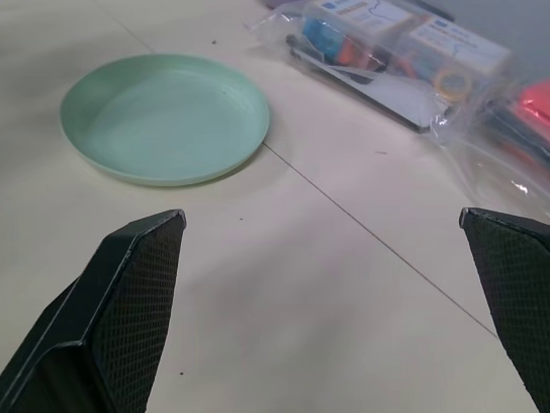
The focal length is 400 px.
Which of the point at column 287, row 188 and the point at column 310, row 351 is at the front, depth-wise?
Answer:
The point at column 310, row 351.
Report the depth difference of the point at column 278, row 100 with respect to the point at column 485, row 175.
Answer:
by 0.067 m
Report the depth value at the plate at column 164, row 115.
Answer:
Close to 0.391 m.
